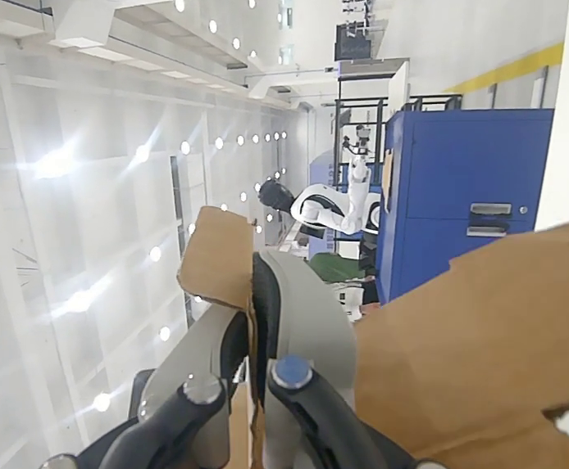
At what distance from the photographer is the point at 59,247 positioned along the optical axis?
4531 millimetres

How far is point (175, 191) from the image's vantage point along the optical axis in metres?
6.913

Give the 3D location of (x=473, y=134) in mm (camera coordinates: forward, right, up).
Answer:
(1184, 525, 268)

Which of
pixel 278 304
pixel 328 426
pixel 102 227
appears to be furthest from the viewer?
pixel 102 227

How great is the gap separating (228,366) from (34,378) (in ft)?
16.342

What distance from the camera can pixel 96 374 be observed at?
15.510 ft

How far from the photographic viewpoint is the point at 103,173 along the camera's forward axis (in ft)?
17.525

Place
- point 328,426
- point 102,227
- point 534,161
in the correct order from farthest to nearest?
point 102,227
point 534,161
point 328,426

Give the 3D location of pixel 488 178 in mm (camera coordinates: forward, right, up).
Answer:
(1199, 576, 152)

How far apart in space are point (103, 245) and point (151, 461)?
566.0cm

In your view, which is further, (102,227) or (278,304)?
(102,227)

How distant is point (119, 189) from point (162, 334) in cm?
239.5

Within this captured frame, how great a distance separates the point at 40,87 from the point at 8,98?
1.772 ft

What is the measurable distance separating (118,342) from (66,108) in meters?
3.182

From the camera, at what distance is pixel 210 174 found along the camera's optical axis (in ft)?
25.590

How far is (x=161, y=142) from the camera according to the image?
6.692 m

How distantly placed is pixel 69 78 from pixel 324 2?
4.722 metres

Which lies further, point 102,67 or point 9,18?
point 102,67

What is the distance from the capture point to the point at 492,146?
46.48 inches

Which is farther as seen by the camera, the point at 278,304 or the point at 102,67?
the point at 102,67

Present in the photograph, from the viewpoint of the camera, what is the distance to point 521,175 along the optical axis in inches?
46.45

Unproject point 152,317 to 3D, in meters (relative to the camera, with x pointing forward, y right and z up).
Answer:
(5.965, -1.987, -1.307)

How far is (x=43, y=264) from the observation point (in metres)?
4.289
